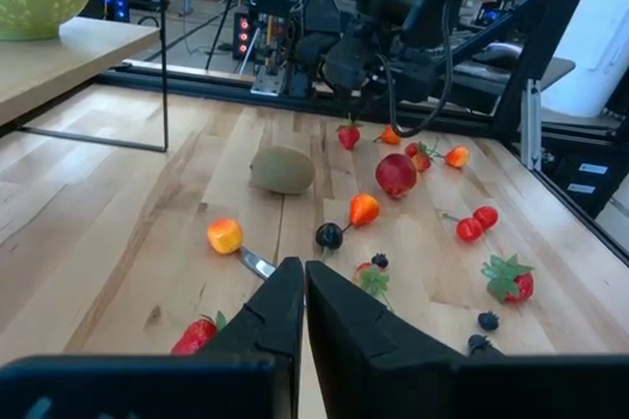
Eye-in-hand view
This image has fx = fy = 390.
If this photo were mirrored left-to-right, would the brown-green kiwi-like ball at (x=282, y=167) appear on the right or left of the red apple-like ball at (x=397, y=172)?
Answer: right
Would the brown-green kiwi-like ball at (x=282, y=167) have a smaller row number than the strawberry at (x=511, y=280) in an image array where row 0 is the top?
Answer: yes
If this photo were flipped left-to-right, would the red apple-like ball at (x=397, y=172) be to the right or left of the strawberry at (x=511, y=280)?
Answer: right
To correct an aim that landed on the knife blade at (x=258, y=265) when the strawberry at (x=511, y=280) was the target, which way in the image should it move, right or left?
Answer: right
